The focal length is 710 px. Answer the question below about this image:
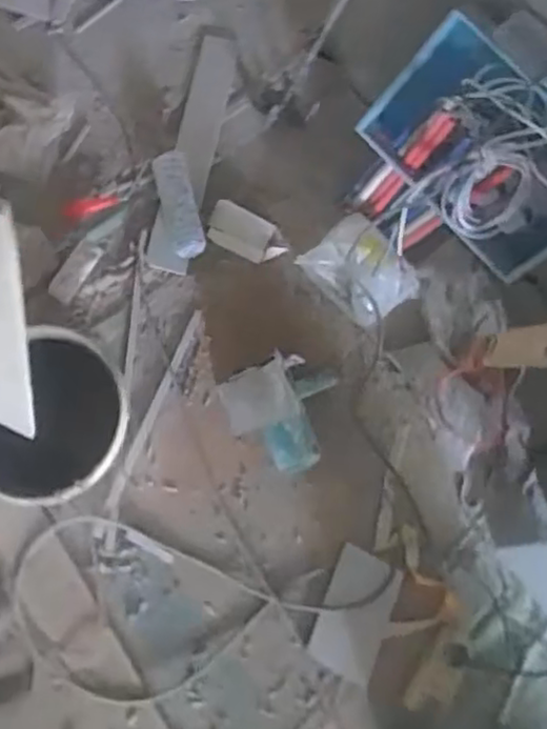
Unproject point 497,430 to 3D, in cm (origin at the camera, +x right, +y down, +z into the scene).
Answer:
(39.0, 9.7, 141.5)

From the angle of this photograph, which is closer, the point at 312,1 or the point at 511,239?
the point at 511,239

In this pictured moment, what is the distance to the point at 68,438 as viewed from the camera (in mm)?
1060

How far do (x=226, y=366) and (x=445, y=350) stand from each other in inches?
16.82

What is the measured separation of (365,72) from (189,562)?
39.96 inches

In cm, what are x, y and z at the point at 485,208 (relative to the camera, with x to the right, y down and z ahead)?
(36.5, -27.9, 126.8)

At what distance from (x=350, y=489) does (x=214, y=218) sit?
560mm

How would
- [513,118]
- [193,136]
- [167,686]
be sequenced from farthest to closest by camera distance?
[193,136], [167,686], [513,118]

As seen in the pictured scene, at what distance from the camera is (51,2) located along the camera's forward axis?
1.419 m

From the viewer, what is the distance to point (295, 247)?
142.1 centimetres

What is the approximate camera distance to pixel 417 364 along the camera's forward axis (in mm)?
1480

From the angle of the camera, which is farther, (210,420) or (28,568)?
(210,420)

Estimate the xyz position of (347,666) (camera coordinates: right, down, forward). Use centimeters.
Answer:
(10.5, 46.2, 133.8)

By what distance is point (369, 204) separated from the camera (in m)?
1.421

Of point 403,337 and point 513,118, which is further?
point 403,337

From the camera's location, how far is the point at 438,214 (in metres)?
1.305

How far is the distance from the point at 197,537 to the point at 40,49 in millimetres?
1041

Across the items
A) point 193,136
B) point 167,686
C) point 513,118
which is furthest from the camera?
point 193,136

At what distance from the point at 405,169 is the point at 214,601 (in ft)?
2.672

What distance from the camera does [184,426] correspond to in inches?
53.34

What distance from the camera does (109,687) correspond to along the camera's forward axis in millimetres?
1238

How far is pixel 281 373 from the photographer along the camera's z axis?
126.7cm

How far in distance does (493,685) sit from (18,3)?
5.083 ft
